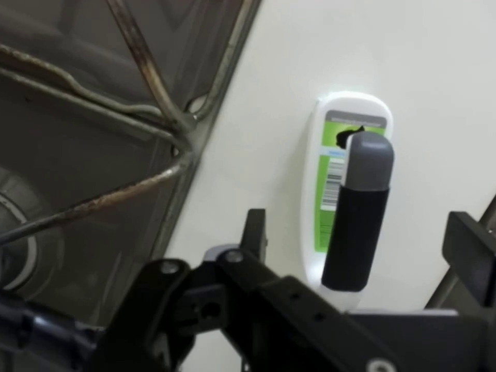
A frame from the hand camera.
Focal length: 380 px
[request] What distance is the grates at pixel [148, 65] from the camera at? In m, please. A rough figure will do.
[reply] Roughly 0.16 meters from the viewpoint.
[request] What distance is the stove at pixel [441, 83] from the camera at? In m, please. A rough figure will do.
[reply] Roughly 0.20 meters from the viewpoint.
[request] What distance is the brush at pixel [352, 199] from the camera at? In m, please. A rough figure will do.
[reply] Roughly 0.15 meters from the viewpoint.
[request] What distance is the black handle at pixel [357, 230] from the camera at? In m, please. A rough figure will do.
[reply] Roughly 0.15 meters from the viewpoint.
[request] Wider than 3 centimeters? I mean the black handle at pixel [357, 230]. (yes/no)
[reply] no
